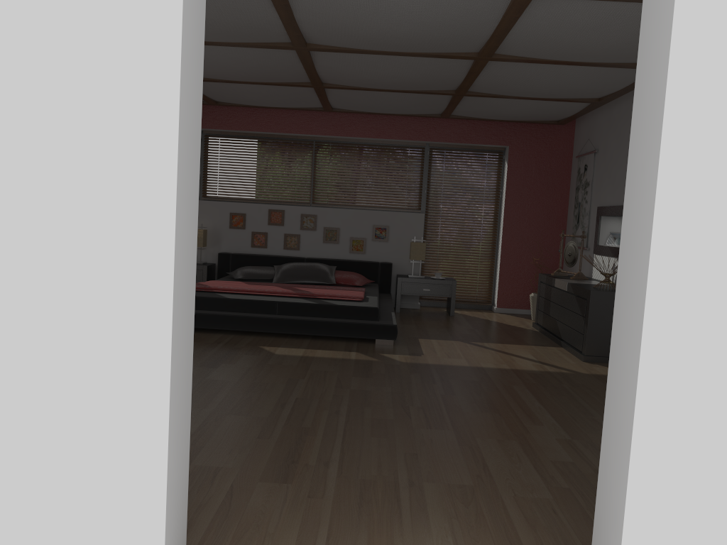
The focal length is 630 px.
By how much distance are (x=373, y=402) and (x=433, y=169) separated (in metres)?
4.90

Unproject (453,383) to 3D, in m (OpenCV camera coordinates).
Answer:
(0.62, 0.77, 4.34)

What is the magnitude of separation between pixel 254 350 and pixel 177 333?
3371 mm

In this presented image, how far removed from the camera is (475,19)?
12.7 feet

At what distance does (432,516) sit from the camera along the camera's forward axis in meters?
2.36

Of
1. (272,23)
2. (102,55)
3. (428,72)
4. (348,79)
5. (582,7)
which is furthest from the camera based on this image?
(348,79)

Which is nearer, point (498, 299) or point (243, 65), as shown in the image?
point (243, 65)

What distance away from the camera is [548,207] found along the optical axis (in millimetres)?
7907

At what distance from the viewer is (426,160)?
810 centimetres

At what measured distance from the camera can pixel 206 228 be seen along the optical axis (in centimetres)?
779

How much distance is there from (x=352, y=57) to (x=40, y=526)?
4.17 m

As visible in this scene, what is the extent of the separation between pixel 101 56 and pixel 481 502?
2061 mm

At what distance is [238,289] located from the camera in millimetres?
6025

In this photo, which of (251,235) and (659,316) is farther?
(251,235)

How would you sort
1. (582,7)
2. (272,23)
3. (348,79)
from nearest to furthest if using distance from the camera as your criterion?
(582,7) → (272,23) → (348,79)

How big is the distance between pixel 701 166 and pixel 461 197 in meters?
6.59

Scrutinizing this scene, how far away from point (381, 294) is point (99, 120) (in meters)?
6.14

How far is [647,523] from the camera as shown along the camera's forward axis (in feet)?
5.38

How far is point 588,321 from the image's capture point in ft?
17.4

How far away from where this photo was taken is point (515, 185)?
25.9ft

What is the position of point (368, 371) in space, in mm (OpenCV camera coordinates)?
(33, 714, 4538)

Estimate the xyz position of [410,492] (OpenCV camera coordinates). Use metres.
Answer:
(0.19, 0.89, 2.55)
